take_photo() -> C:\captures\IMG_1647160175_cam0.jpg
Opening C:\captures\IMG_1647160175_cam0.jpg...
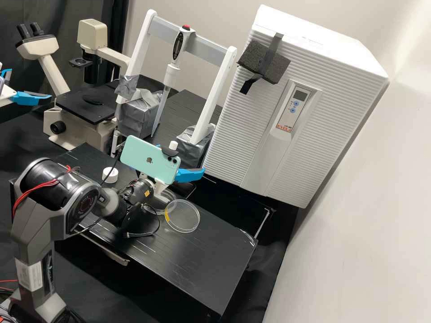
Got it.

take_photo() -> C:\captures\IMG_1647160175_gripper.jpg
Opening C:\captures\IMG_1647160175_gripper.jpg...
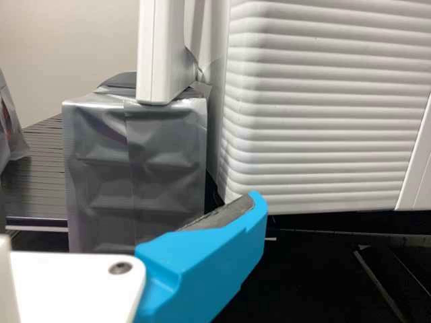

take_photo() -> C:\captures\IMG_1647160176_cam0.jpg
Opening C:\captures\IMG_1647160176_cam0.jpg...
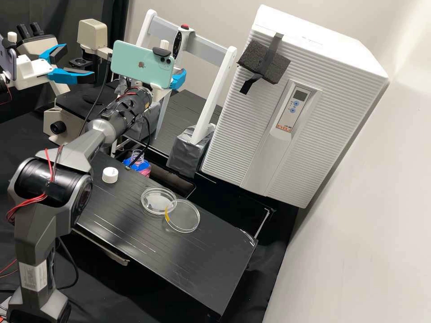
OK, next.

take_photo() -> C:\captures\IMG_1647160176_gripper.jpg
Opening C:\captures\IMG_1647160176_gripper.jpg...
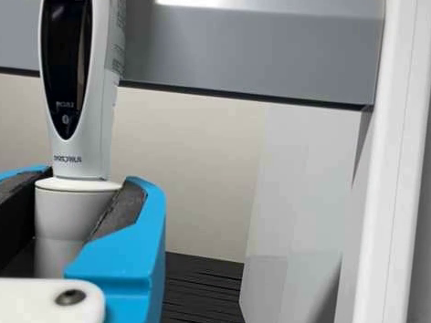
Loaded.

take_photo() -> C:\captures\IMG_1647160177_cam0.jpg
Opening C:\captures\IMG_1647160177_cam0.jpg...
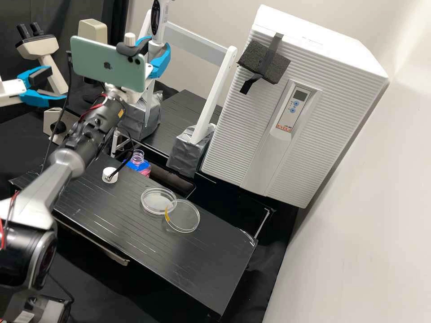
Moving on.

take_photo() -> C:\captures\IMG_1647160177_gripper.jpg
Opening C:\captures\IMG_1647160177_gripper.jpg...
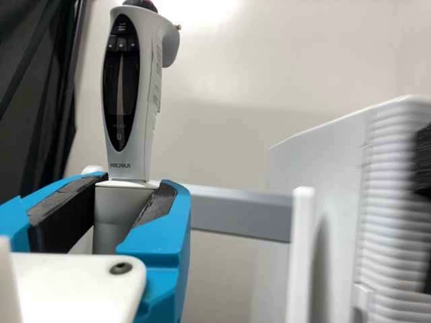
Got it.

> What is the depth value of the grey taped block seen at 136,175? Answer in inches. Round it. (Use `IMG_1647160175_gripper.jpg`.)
That's 8 inches.
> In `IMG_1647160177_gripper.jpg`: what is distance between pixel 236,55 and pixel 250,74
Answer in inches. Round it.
It's about 3 inches.
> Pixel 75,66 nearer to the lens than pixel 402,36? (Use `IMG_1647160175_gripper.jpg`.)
no
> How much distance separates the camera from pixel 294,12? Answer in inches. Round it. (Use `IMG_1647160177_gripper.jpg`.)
The camera is 41 inches from pixel 294,12.
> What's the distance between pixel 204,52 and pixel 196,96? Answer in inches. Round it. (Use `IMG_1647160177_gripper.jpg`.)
roughly 7 inches
